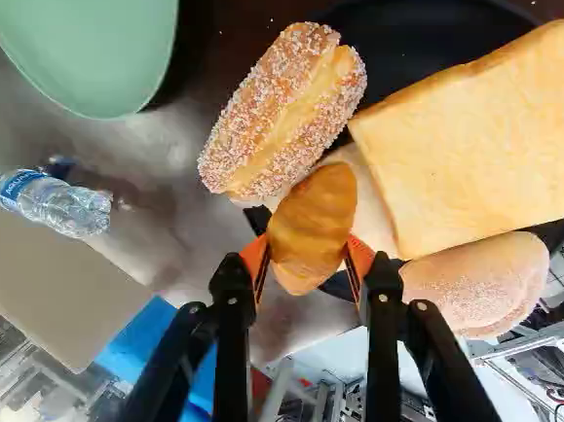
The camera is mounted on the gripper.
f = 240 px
| farthest of the oblong sugar-coated bun and the smooth pale green round plate located at (94, 31) | The smooth pale green round plate |
| the oblong sugar-coated bun width across | 58 mm |
| the oblong sugar-coated bun longest dimension | 114 mm |
